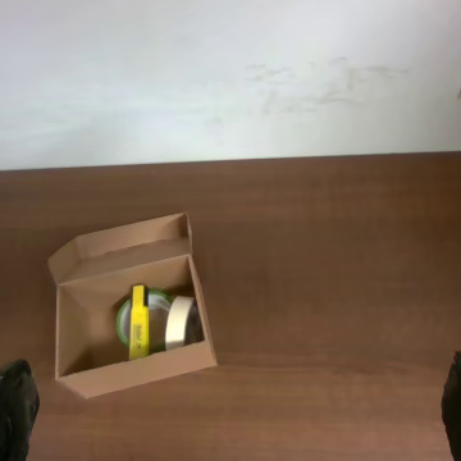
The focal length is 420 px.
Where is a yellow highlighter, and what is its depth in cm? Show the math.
Position in the image: (140, 320)
Endpoints: (139, 284), (139, 357)
Apparent size = 357 - 284 = 73 px
Physical size ≈ 10.4 cm
Distance = focal length · physical size / apparent size = 420 · 10.4 / 73 = 59.8 cm
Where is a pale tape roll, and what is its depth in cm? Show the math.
Position in the image: (183, 331)
Endpoints: (183, 297), (183, 345)
Apparent size = 345 - 297 = 48 px
Physical size ≈ 6.3 cm
Distance = focal length · physical size / apparent size = 420 · 6.3 / 48 = 55.1 cm
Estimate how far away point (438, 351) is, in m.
0.59
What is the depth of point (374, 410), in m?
0.55
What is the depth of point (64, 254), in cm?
65.6
